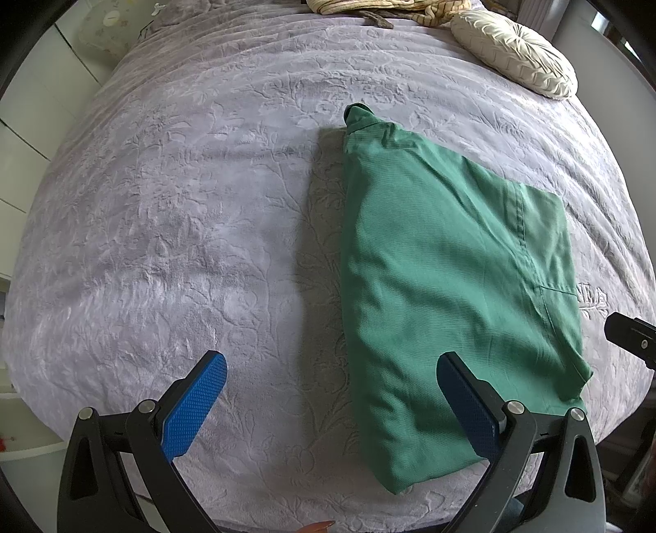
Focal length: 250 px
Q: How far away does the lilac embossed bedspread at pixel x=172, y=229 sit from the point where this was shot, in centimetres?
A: 30.7
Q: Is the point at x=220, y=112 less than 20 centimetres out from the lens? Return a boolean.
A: False
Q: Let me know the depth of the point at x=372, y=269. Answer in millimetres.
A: 218
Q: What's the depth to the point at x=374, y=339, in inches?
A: 7.9
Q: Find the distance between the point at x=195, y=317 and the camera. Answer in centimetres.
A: 28.7
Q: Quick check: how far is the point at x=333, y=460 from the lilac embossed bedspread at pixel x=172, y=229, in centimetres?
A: 37.1
